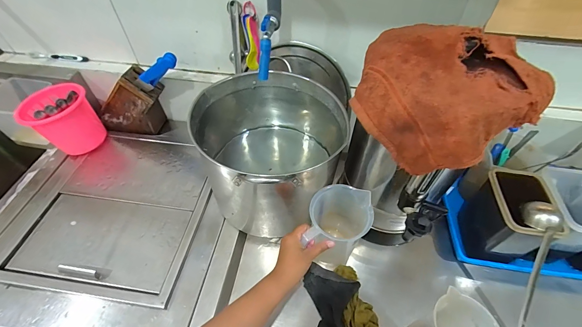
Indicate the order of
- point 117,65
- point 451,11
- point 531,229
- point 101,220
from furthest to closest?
1. point 117,65
2. point 101,220
3. point 451,11
4. point 531,229

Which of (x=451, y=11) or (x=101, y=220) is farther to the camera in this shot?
(x=101, y=220)

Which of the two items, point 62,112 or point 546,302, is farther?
point 62,112

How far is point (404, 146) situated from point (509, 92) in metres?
0.141

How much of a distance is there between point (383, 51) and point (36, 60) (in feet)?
3.289

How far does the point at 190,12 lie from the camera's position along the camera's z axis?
26.96 inches

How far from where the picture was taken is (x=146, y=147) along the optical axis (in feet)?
2.617

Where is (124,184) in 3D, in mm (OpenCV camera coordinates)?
(-436, 55, 728)

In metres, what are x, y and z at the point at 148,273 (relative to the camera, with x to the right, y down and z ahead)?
(-0.306, 0.235, 0.598)

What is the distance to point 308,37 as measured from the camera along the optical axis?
0.666m

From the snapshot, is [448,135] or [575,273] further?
[575,273]

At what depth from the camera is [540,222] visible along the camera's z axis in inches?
19.56

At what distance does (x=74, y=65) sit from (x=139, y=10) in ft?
0.983

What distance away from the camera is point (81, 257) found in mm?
608

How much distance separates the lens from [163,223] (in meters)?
0.666

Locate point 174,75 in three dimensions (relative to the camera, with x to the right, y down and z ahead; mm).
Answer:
(-314, -236, 752)

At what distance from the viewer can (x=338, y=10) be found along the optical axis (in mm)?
626

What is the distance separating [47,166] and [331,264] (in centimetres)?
82.4

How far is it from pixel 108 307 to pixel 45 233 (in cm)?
27.0

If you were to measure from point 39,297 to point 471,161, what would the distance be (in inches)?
32.51

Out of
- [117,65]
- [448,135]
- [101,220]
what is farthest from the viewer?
[117,65]

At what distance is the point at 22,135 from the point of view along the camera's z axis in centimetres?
84.3

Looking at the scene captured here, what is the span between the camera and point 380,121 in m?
0.395
